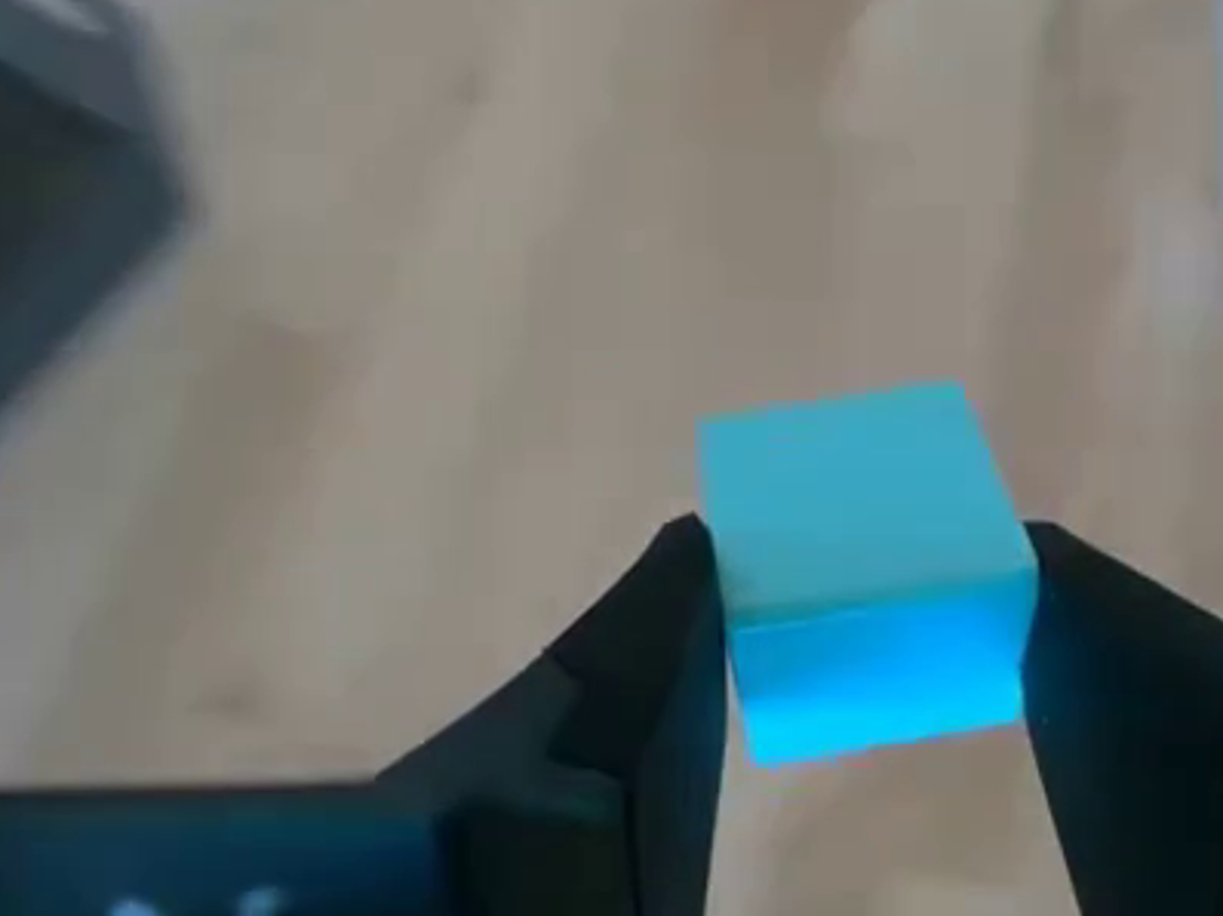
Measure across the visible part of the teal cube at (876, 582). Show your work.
Actual size ~ 3.8 cm
Edges: (842, 398), (906, 742)
Size in the image = sqrt((906 - 842)**2 + (742 - 398)**2) = 350 px
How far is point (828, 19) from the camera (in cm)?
46.5
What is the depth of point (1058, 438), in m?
0.423
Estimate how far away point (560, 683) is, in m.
0.069
